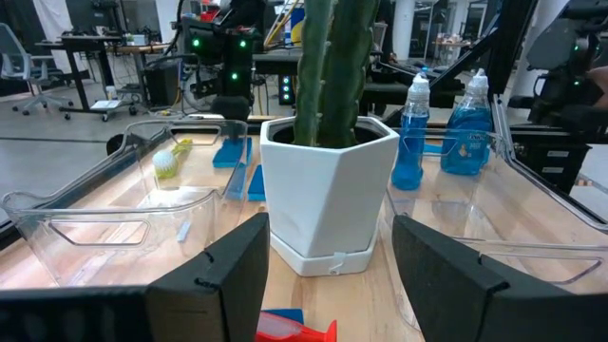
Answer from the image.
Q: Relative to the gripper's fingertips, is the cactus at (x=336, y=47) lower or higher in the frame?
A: Higher.
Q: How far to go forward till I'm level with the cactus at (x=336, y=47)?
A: Approx. 171 mm.
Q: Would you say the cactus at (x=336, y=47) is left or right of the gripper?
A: Right.
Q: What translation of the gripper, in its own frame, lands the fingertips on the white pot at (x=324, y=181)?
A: Right 5 mm; down 45 mm; forward 157 mm.
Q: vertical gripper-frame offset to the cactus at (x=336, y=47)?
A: Up 67 mm.
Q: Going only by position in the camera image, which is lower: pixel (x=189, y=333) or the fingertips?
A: Pixel (x=189, y=333).
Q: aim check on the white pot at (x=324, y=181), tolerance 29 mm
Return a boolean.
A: False
